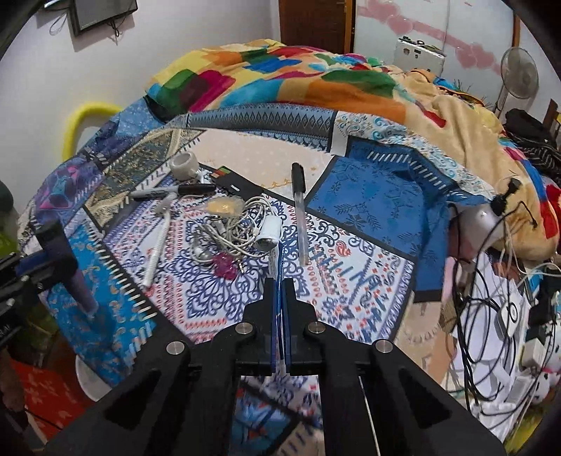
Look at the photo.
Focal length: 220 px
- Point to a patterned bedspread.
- 350,280
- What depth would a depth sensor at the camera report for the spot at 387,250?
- About 18.6 centimeters.
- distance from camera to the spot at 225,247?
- About 18.7 centimeters.
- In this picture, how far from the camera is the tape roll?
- About 24.1 centimeters.
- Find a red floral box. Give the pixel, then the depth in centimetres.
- Not in view.
